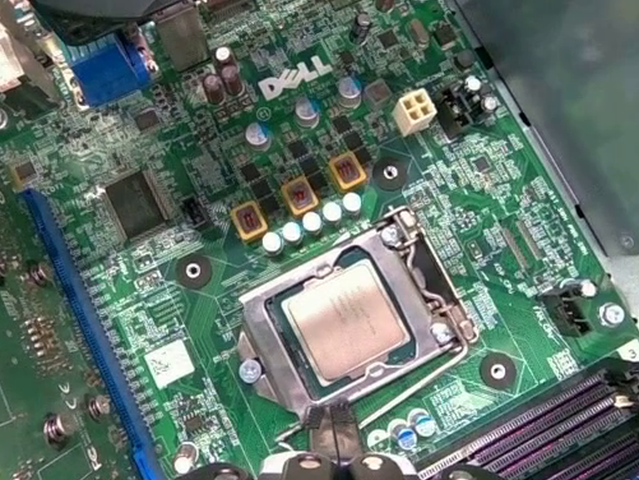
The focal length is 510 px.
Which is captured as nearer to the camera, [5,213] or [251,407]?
[5,213]

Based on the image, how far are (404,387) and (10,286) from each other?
120mm

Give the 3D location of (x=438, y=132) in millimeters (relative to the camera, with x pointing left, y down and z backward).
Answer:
(-42, -38, -181)

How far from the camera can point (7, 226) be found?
0.137 meters

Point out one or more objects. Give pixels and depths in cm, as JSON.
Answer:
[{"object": "cpu", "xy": [346, 321], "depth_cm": 16.4}]

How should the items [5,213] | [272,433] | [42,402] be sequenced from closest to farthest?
[42,402]
[5,213]
[272,433]

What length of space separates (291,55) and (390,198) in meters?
0.063

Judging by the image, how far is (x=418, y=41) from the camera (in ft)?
0.602

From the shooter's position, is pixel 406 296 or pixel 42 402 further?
pixel 406 296

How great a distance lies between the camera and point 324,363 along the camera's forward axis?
16.2 cm

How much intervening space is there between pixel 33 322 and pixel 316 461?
0.261ft

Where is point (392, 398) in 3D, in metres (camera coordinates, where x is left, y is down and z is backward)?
(-0.024, 0.052, -0.167)

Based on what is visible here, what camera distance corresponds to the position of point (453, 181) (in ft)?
0.587

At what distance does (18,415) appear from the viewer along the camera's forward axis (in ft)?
0.339

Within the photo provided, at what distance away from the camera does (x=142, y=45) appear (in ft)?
0.580

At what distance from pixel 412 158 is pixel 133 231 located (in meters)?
0.100

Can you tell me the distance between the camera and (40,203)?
0.527ft

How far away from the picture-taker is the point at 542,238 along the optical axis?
0.584 feet
